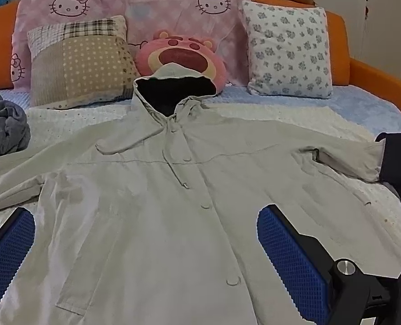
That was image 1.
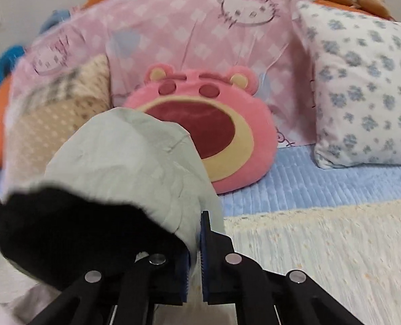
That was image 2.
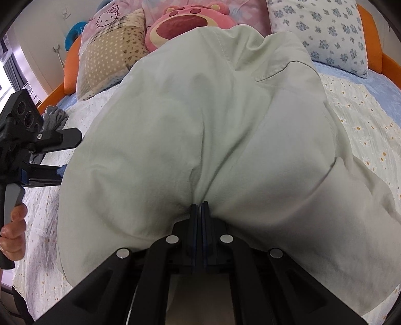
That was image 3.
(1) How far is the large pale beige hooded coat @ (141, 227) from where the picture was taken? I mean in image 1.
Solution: Approx. 40.8 cm
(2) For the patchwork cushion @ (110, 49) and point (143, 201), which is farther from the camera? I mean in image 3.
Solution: The patchwork cushion @ (110, 49)
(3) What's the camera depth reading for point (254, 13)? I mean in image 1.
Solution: Approx. 102.6 cm
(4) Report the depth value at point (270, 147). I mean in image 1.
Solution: Approx. 63.5 cm
